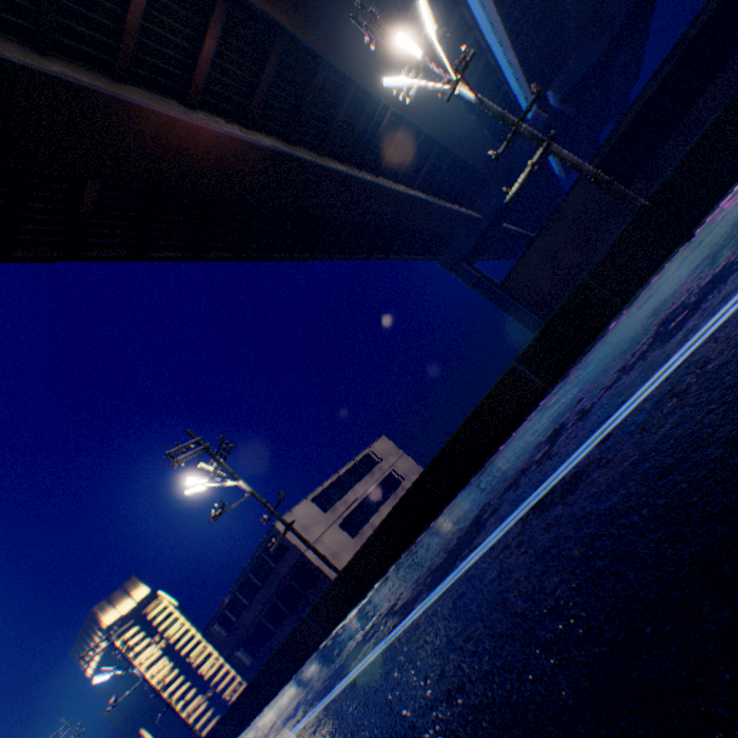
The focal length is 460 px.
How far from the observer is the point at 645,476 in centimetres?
333

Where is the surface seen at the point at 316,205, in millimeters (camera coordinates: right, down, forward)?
(-2320, -7342, 21285)

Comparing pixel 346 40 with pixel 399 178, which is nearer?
pixel 346 40

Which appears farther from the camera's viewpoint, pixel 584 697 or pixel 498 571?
pixel 498 571

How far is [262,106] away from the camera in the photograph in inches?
668

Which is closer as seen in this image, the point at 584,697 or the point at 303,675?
the point at 584,697

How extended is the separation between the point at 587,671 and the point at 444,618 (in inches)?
134

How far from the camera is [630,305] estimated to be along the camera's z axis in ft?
36.8

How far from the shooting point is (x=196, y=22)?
13.6 metres

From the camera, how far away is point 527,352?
12.8 metres

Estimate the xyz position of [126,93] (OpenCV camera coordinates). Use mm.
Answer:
(-6161, -6978, 12311)

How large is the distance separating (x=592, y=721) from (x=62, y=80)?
13861 mm

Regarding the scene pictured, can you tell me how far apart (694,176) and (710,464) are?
10.6 m

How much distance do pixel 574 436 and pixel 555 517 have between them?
213 cm

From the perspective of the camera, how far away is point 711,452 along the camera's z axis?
277 cm

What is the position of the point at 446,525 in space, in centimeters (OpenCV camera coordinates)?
(199, 399, 1130)

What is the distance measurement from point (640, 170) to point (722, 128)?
10.7 meters

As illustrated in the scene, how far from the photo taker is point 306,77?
18.3 meters

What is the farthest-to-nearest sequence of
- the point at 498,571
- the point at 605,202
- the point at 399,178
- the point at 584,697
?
the point at 399,178
the point at 605,202
the point at 498,571
the point at 584,697

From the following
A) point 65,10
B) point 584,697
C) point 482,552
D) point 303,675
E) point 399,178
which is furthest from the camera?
point 399,178

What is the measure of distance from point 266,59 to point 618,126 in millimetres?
14308

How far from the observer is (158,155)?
13.4m

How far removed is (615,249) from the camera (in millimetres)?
11359
